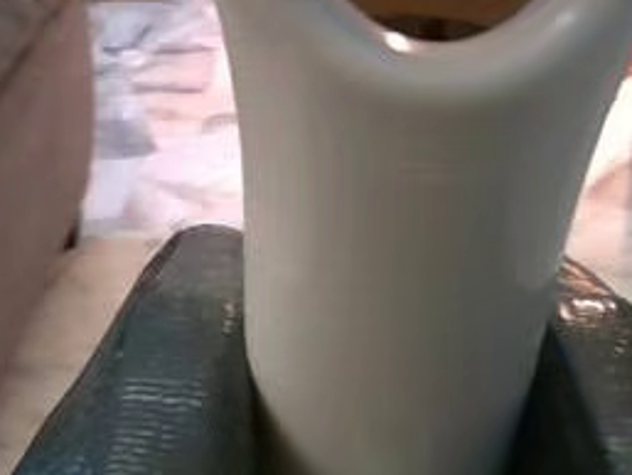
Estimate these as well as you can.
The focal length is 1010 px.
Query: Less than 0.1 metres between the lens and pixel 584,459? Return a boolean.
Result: True
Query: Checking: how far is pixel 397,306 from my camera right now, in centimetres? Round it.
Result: The depth is 6 centimetres.
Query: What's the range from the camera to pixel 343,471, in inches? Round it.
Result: Roughly 3 inches.
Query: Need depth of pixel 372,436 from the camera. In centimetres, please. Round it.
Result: It's about 7 centimetres away.
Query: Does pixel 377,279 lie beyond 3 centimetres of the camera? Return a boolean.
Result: True
